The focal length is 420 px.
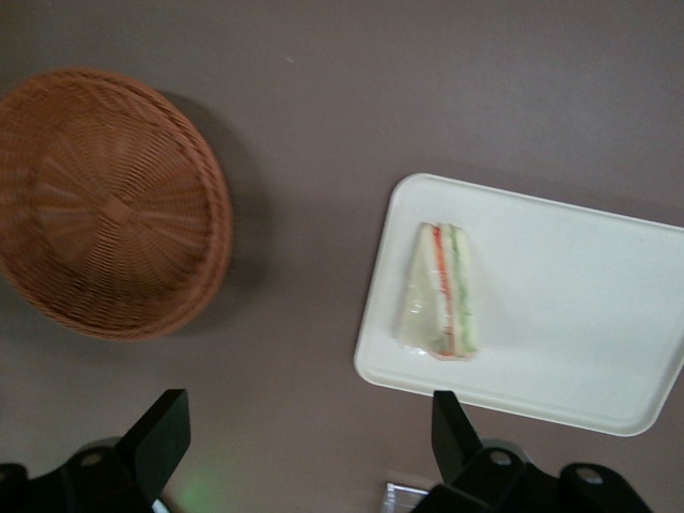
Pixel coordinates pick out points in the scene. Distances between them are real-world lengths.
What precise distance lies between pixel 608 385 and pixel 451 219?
28.6cm

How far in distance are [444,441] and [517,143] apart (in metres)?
0.389

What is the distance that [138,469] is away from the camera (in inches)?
4.40

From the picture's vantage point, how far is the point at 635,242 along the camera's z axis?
0.454m

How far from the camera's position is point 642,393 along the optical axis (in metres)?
0.502

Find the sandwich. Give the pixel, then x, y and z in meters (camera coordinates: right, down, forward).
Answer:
(442, 294), at (0.100, 0.033, 0.424)

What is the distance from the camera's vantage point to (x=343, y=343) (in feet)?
1.700

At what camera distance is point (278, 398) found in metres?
0.548

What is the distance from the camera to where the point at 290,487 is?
0.587 m

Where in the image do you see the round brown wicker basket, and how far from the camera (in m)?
(102, 202), 0.477 m

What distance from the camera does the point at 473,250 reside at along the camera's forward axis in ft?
1.544

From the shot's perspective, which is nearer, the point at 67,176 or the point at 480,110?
the point at 480,110

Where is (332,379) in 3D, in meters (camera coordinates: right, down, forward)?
(-0.015, 0.152, 0.534)

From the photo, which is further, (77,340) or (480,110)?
(77,340)

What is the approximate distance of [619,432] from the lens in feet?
1.697

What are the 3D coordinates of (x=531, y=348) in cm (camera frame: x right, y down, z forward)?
(22.5, 10.5, 49.7)

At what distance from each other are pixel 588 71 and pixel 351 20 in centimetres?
24.4

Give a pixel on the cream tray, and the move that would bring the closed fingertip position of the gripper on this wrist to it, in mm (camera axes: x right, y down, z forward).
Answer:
(565, 310), offset (270, 4, 317)

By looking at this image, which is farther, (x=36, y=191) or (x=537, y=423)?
(x=537, y=423)

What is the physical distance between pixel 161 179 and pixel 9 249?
0.196m
